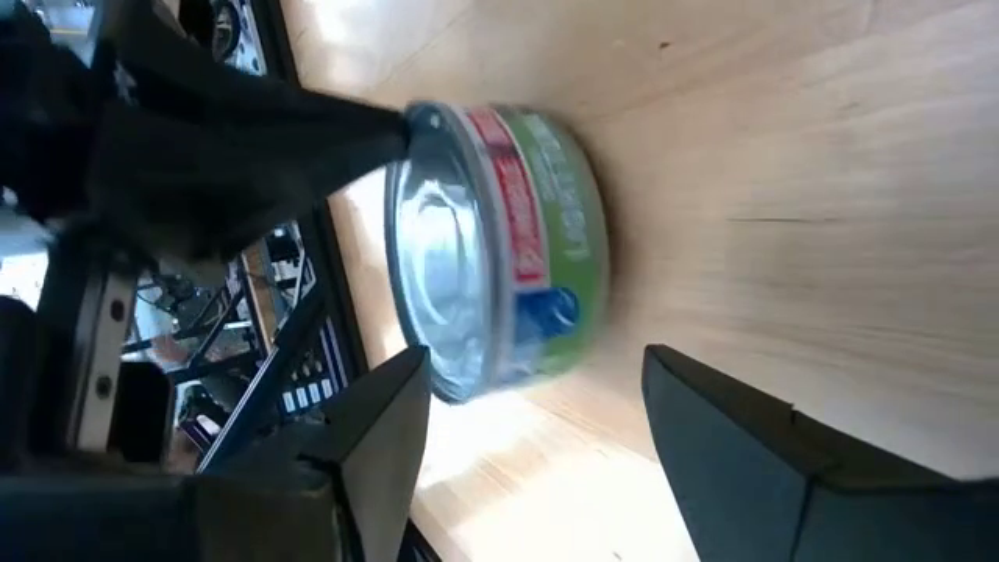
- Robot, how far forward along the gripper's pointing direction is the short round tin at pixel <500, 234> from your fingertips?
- 1.9 centimeters.
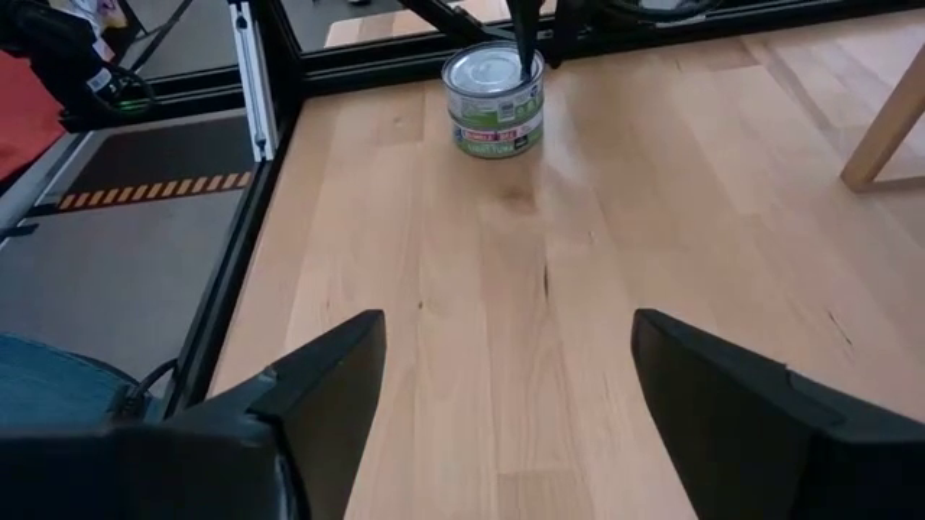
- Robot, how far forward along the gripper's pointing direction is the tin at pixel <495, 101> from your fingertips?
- 30.6 centimeters.
